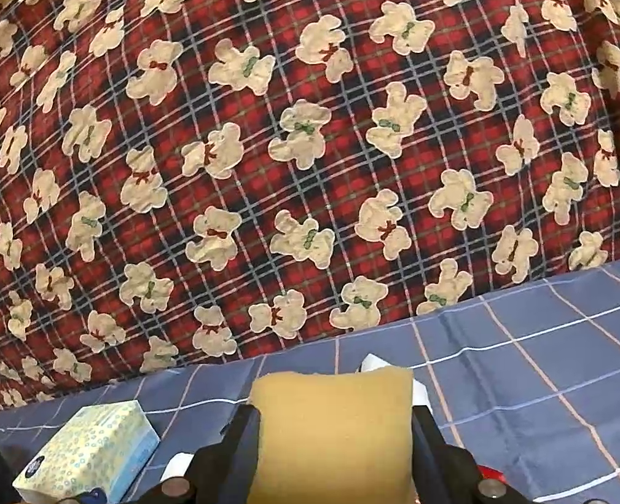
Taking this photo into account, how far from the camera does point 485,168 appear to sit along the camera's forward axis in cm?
39.3

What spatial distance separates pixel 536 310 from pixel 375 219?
8.14 inches

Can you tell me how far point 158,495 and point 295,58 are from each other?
1.341 feet

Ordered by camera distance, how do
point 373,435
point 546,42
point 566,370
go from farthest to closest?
point 546,42 → point 566,370 → point 373,435

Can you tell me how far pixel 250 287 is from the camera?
17.41 inches

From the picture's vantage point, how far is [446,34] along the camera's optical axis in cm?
36.2

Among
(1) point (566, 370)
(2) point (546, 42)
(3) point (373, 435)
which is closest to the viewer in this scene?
(3) point (373, 435)

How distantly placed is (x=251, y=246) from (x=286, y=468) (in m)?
0.343

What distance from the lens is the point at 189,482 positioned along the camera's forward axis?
0.071m

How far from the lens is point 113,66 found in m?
0.365

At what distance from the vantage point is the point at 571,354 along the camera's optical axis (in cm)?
26.2

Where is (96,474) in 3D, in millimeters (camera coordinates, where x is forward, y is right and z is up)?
(228, -177, -168)

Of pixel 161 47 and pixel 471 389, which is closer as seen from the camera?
pixel 471 389

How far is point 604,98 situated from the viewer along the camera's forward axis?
356mm

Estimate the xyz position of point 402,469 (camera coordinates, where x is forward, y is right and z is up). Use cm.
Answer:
(8.9, 2.5, -5.9)

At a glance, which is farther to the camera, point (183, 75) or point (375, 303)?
point (375, 303)

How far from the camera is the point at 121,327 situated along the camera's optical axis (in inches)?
17.78

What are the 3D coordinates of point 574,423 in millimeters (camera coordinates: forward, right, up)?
(190, 180, -109)

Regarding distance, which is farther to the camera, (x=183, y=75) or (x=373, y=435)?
(x=183, y=75)

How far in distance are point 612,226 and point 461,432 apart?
15.23 inches

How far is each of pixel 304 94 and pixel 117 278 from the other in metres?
0.310

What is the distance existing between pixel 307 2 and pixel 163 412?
48.7cm

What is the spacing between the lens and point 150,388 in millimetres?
436
